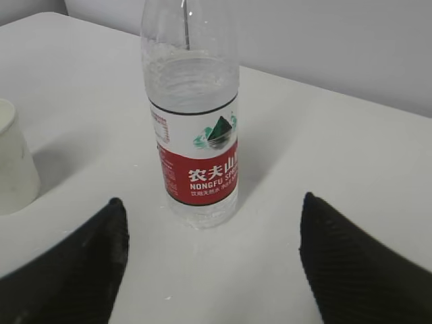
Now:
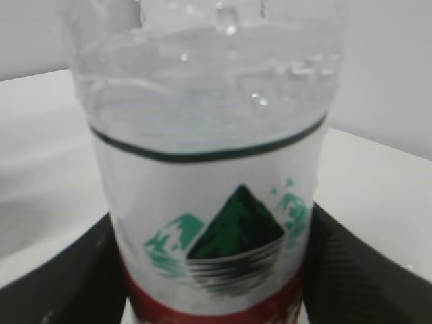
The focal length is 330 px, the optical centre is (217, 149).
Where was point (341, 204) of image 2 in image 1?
[252, 118]
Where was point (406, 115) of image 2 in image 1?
[286, 55]
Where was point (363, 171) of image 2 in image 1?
[263, 96]
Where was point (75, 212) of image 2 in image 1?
[89, 149]
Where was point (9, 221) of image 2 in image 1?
[46, 162]
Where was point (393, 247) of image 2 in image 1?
[278, 136]
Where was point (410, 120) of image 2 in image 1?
[289, 58]
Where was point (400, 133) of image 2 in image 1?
[284, 67]
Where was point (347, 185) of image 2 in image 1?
[254, 106]
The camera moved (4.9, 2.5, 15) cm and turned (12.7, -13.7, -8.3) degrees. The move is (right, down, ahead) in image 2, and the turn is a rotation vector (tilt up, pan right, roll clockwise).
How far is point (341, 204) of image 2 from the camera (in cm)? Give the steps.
In image 1: (252, 118)
Lens distortion: small
Without the rotation = (252, 118) rotated by (-12.7, 13.7, 8.3) degrees = (335, 204)
Disparity in x = 335 - 341 = -6 px, too small to triangulate
Estimated depth ≈ 24.2 cm
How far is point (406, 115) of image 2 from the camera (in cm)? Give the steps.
In image 1: (286, 55)
Lens distortion: small
Without the rotation = (286, 55) rotated by (-12.7, 13.7, 8.3) degrees = (379, 143)
Disparity in y = 143 - 115 = 28 px
Pixels from centre = 143 - 149 = -6 px
Depth = (focal length * move down - pixels from centre * move ahead) / disparity = (330 * 2.5 - (-6) * 15) / 28 = (825 - (-90)) / 28 = 915 / 28 = 32.7 cm
